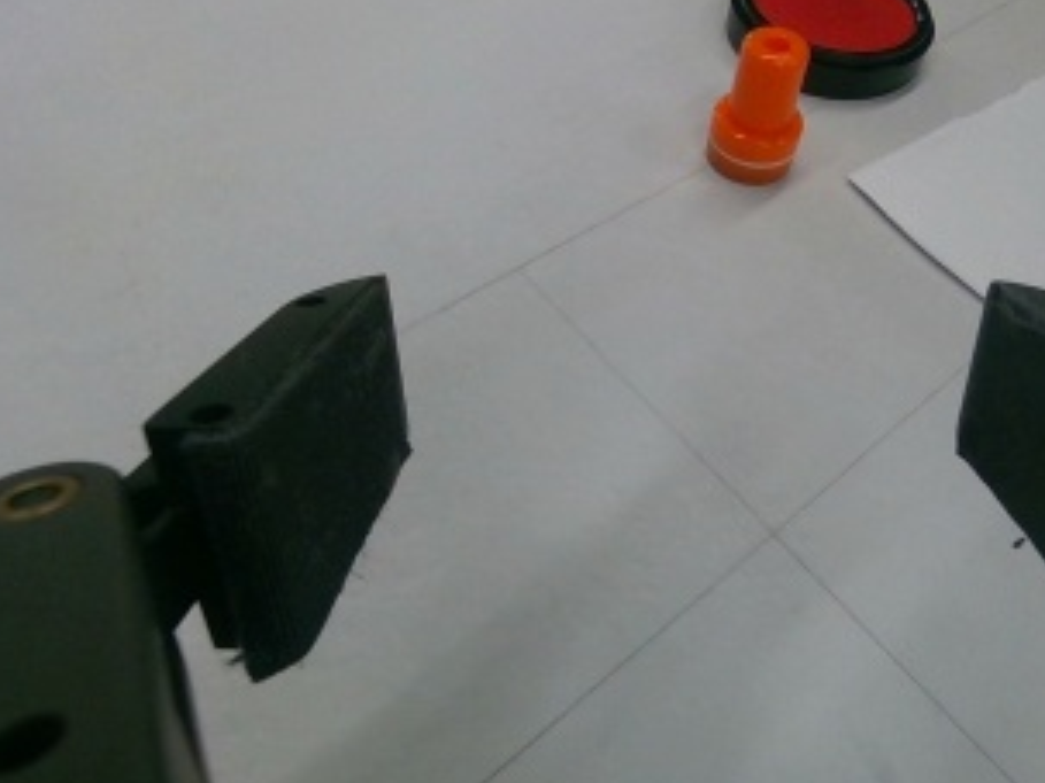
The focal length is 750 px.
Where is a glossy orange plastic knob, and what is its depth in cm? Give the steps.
Position in the image: (753, 115)
Edge pixels: (728, 96), (798, 113)
Apparent span = √((798 - 728)² + (113 - 96)²) = 72 px
True span ≈ 2.0 cm
Depth = focal length × true span / apparent span = 750 × 2.0 / 72 = 20.8 cm
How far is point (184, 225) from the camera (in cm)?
18.7
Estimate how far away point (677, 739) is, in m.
0.132
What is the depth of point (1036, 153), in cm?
23.3
